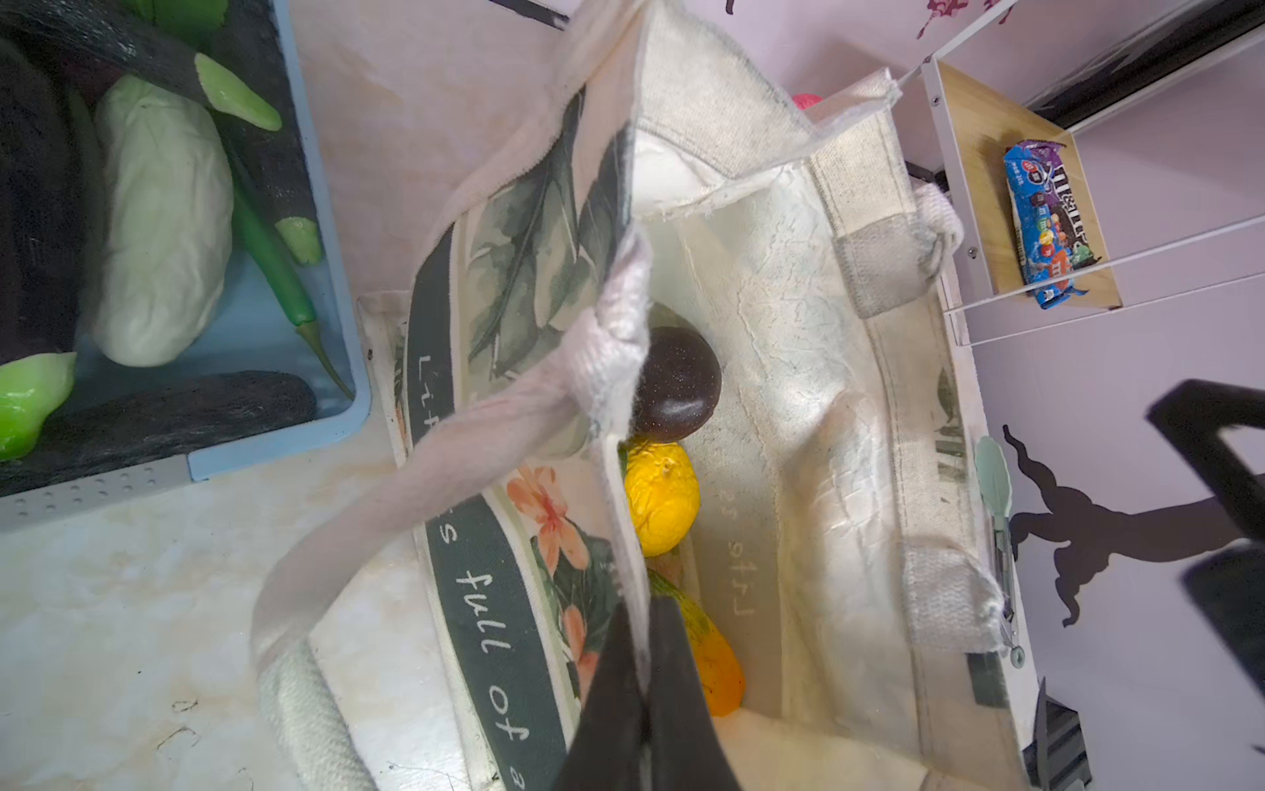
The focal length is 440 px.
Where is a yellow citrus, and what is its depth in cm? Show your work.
Pixel: (661, 484)
Edge pixels: (653, 444), (674, 546)
Size in pixels = √((674 − 653)² + (546 − 444)²) = 104 px
Physical size ≈ 5.9 cm
Depth = focal length × physical size ÷ size in pixels = 440 × 5.9 ÷ 104 = 25.0 cm
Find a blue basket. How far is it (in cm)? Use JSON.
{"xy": [252, 339], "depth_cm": 24.8}
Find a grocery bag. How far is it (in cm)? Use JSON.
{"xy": [669, 196], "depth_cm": 13.2}
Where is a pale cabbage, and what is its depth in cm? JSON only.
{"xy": [168, 179], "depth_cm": 20.9}
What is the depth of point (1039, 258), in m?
0.361
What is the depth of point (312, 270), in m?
0.268
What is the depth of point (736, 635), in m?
0.262
